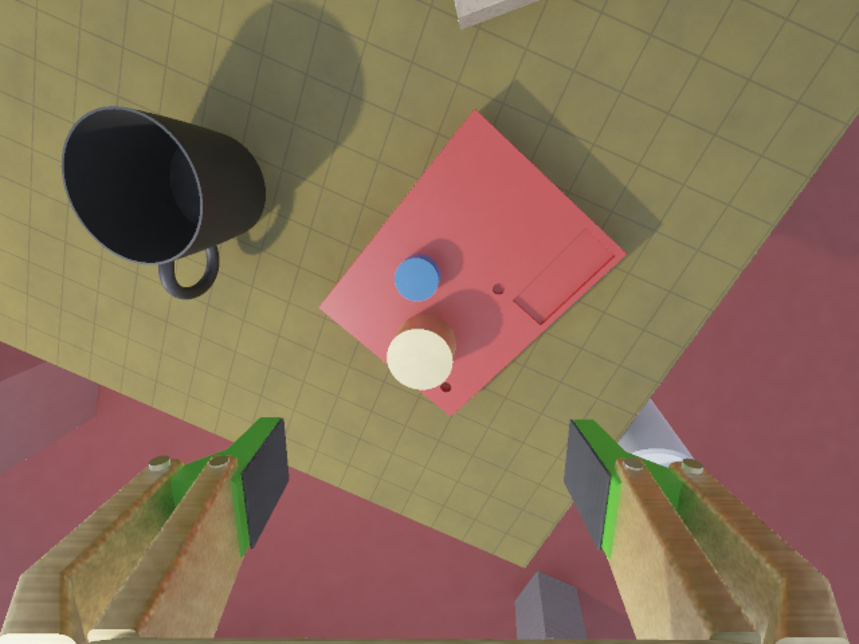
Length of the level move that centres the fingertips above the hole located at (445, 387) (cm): 8.9
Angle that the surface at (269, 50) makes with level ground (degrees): 0
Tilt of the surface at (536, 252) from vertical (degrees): 90
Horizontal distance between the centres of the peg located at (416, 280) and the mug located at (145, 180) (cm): 19.0
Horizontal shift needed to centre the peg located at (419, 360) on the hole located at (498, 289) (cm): 7.5
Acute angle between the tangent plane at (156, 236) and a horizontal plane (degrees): 86
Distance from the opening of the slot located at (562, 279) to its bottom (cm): 0.5
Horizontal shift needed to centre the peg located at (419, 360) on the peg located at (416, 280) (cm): 5.8
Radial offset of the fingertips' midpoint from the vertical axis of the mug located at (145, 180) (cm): 22.5
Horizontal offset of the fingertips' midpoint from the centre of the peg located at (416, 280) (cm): 3.6
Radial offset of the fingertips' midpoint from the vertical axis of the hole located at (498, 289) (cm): 2.8
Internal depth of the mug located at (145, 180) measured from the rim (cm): 8.8
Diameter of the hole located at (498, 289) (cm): 0.9
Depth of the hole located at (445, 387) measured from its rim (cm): 0.7
